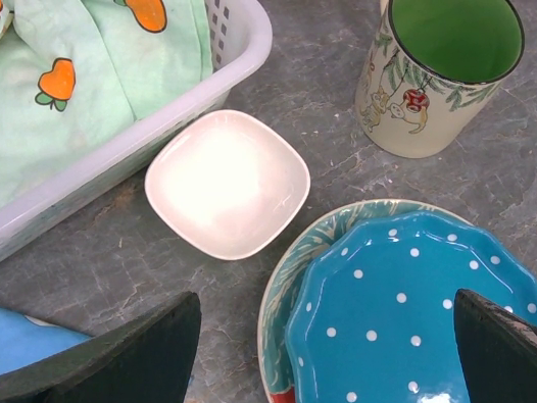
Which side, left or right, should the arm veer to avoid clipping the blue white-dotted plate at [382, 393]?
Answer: left
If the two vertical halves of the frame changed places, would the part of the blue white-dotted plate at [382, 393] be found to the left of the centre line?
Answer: yes
